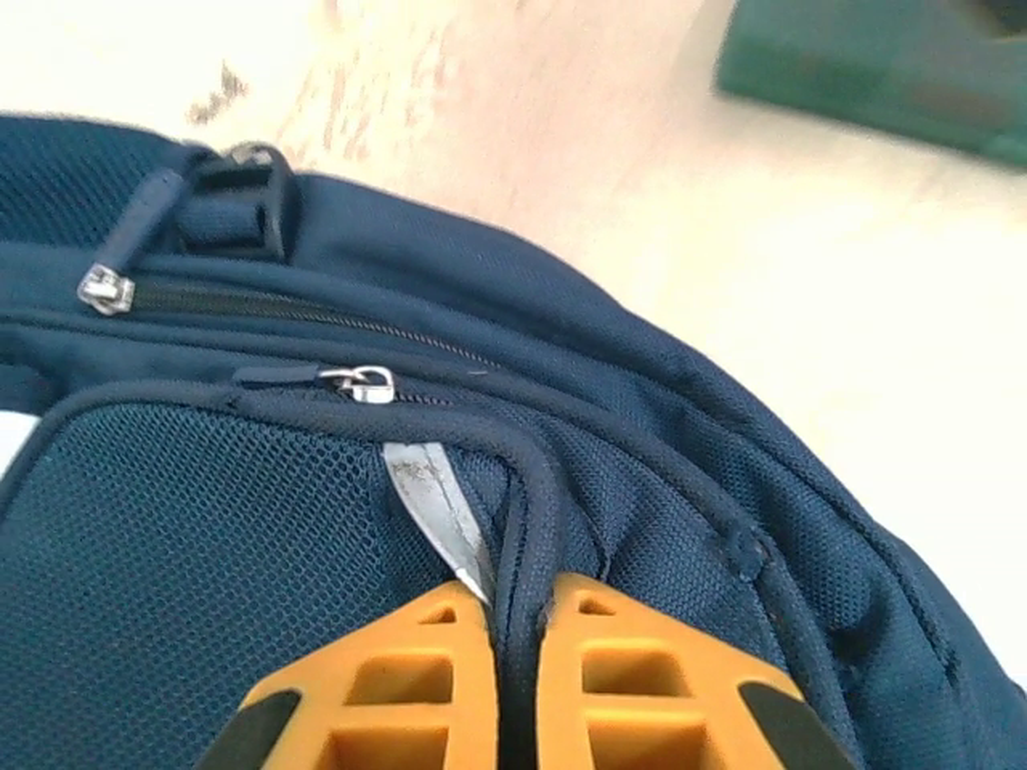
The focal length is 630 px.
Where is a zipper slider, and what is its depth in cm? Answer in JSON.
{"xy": [105, 287], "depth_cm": 14.9}
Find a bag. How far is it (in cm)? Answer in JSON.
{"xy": [291, 376], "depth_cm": 12.4}
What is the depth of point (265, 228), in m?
0.158
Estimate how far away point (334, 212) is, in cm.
16.0
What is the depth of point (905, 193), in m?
0.198
